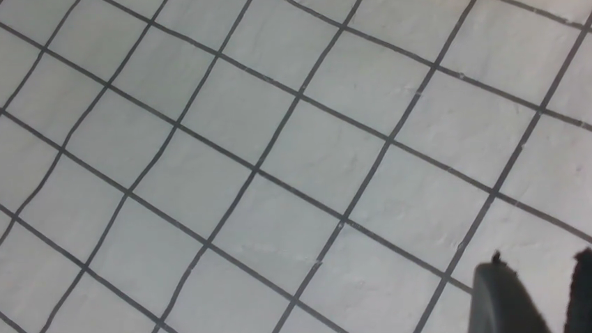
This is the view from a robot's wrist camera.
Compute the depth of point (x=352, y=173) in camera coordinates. Point (x=352, y=173) sits about 280 mm away.
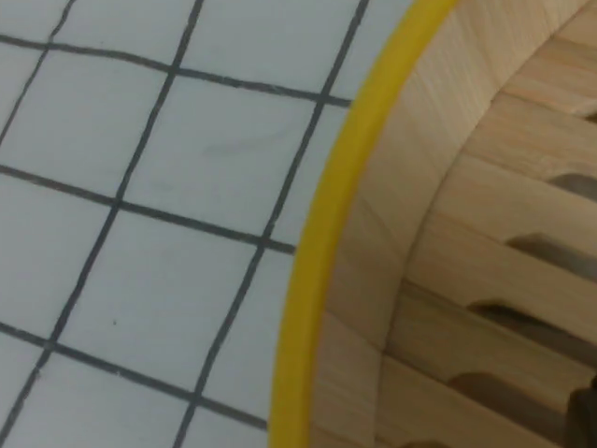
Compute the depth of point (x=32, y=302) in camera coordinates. Point (x=32, y=302) sits about 247 mm away.
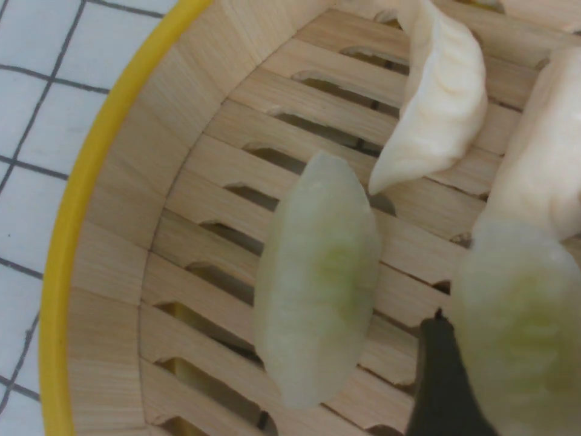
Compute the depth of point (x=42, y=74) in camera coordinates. Point (x=42, y=74) sits about 267 mm away.
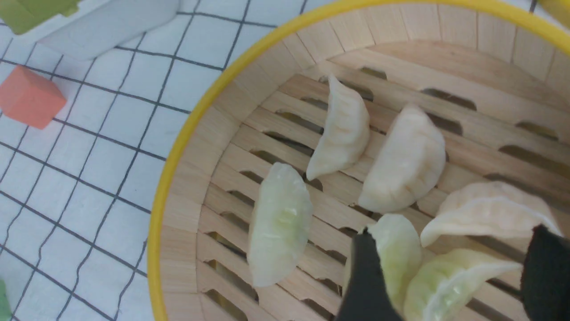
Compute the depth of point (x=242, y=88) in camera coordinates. Point (x=242, y=88) sits about 237 mm away.
